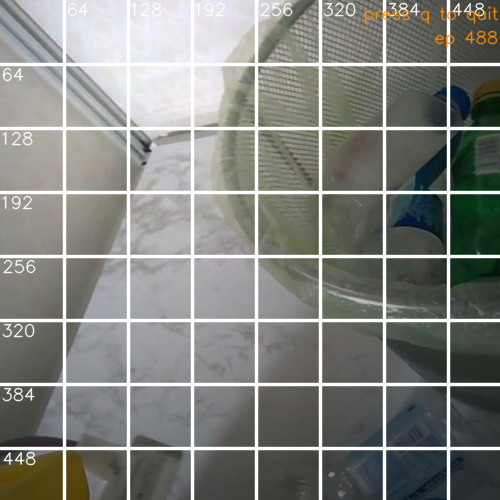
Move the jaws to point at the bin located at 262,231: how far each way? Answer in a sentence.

Jog 1.9 cm to the left and 0.5 cm up.

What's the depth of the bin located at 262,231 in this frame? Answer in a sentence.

I'd say 22.7 cm.

